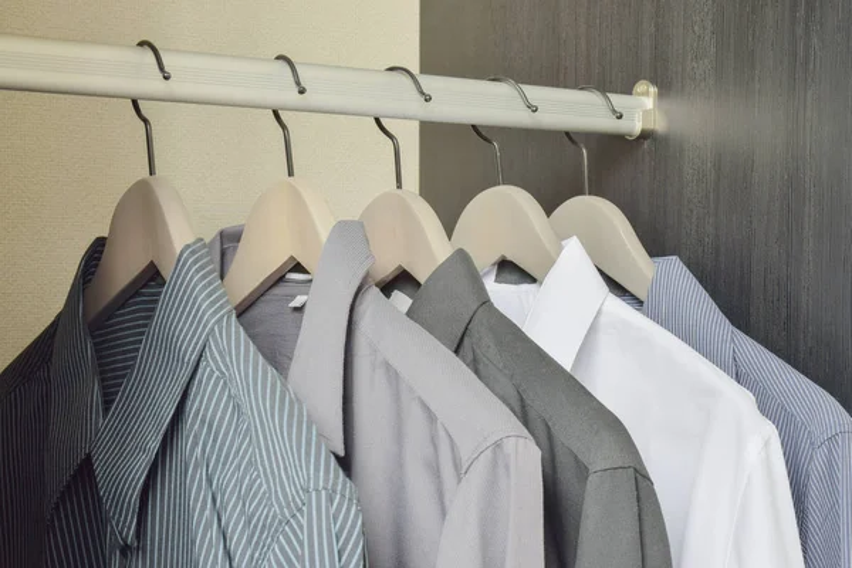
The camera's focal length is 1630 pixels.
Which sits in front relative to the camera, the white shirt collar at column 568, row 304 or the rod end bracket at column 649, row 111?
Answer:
the white shirt collar
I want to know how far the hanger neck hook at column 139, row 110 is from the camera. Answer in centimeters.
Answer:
roughly 121.9 cm
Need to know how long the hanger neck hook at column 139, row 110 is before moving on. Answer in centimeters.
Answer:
roughly 9.2 cm
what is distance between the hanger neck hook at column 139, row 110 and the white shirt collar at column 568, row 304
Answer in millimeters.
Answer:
roughly 354 mm
